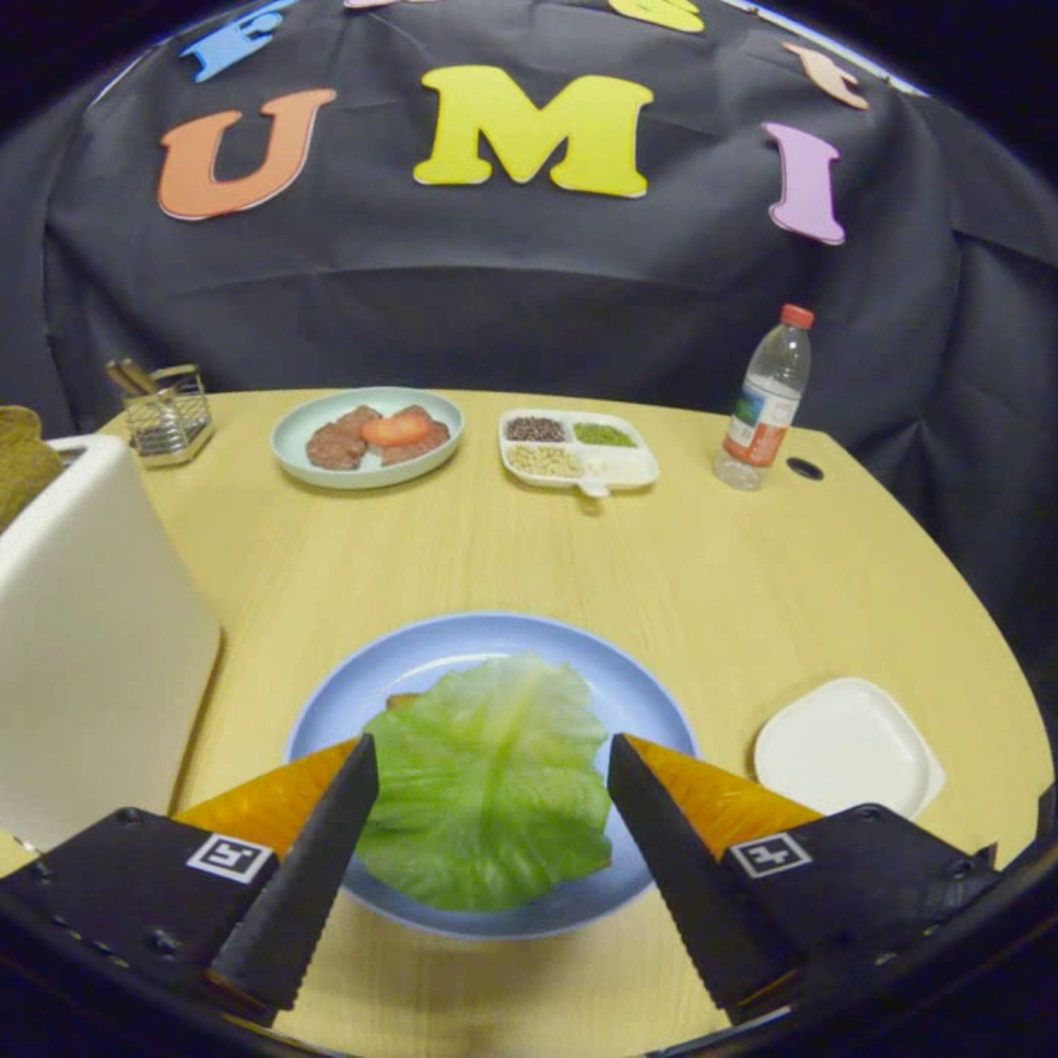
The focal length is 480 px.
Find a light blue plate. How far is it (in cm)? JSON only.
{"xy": [444, 644], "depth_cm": 27.1}
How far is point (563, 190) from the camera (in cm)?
52.5
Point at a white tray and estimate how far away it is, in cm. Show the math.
Location: (614, 468)
Edges: (499, 446), (656, 460)
Apparent size = √((656 − 499)² + (460 − 446)²) = 158 px
True size ≈ 16.9 cm
Distance = focal length × true size / apparent size = 480 × 16.9 / 158 = 51.3 cm
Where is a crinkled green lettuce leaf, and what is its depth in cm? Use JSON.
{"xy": [484, 832], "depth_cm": 16.4}
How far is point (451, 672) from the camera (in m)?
0.251
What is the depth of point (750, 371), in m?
0.413
